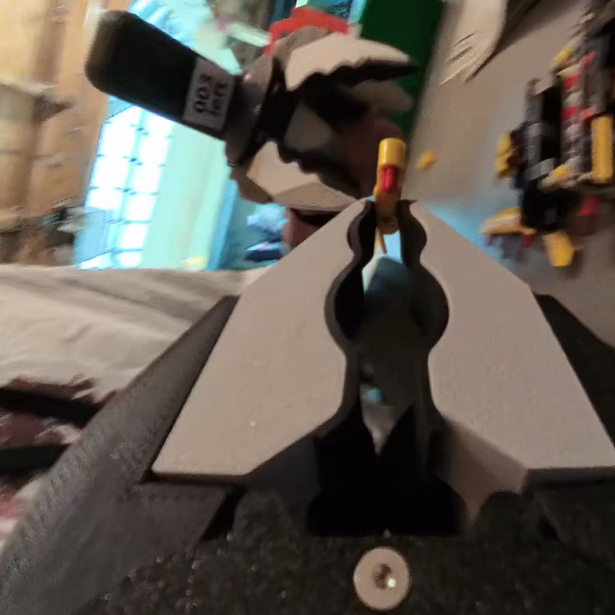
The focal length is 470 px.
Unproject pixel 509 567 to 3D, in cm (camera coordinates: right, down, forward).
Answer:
(2.2, 2.7, 5.1)

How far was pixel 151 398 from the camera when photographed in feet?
0.269

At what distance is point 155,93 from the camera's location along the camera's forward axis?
0.280 meters

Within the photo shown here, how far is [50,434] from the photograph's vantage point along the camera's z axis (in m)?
0.316

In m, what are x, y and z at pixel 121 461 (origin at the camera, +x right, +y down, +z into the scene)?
(-0.024, 0.020, 0.074)

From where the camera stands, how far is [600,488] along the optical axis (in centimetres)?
5.9

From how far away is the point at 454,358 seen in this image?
0.079 metres

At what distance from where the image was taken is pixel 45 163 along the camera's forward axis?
5.160m

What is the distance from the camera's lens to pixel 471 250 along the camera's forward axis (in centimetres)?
10.3

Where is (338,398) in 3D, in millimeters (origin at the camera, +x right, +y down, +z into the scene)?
(6, 13, 76)

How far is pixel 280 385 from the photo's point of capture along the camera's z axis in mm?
80

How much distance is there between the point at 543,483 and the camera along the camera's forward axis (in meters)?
0.061
